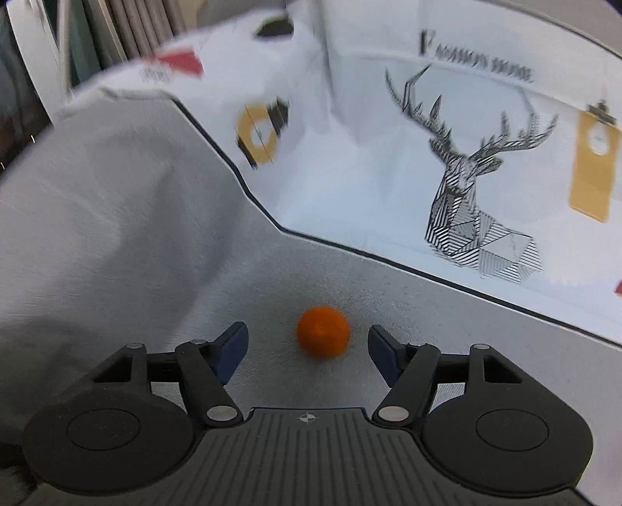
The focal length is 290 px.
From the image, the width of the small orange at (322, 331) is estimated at 37 mm.
